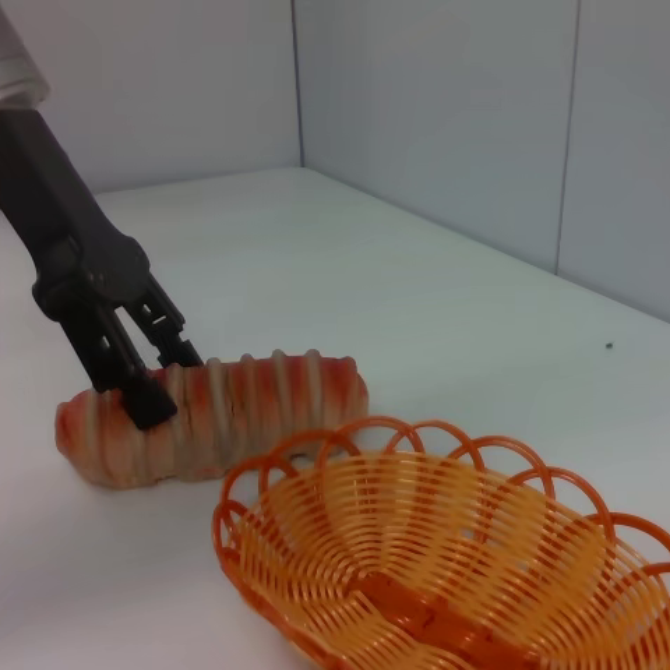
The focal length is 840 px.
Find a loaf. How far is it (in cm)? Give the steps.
Pixel: (256, 406)
Edges: (56, 439), (368, 401)
Apparent span = sqrt((368 - 56)^2 + (439 - 401)^2) = 314 px
True span ≈ 14.6 cm
Depth = focal length * true span / apparent span = 840 * 14.6 / 314 = 39.1 cm
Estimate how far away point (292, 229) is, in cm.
75.3
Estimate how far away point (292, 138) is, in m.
0.952
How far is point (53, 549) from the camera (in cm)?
35.3
